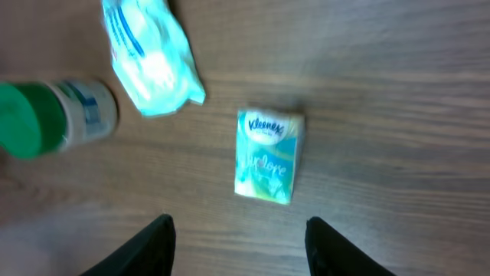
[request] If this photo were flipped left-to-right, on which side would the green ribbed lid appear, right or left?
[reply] Right
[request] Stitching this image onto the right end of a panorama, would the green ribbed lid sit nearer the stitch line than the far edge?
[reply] Yes
